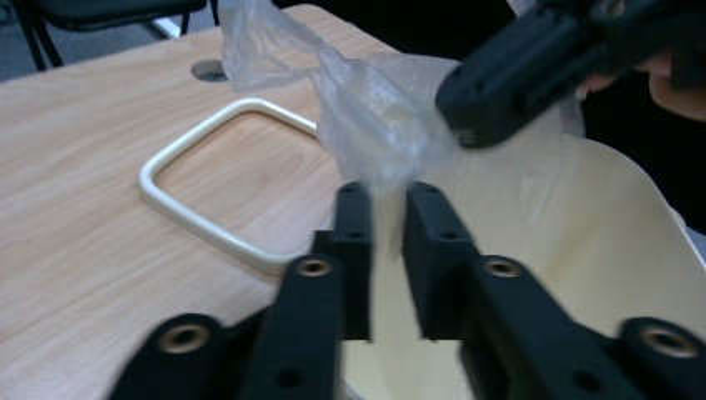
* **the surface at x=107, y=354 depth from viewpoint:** 214 mm.
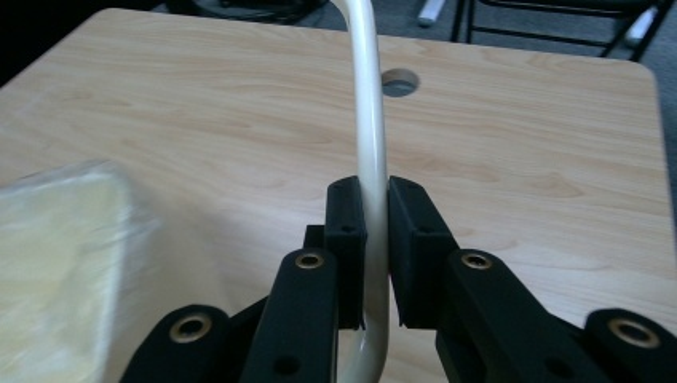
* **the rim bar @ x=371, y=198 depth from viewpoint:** 96 mm.
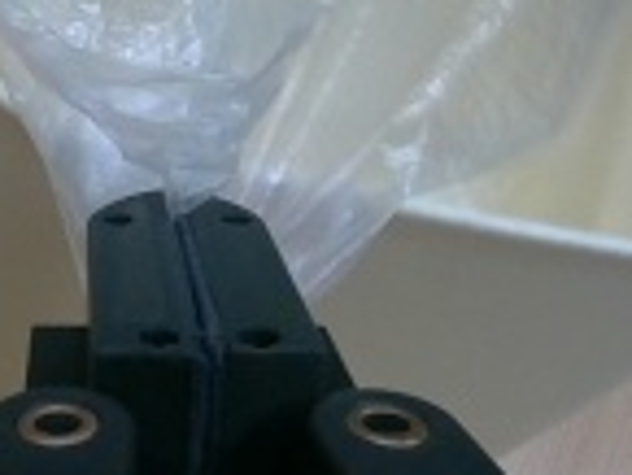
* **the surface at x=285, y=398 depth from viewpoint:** 83 mm.
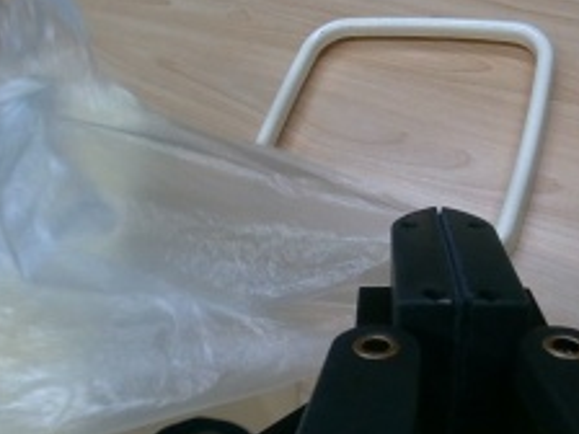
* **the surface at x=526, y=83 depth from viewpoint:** 304 mm.
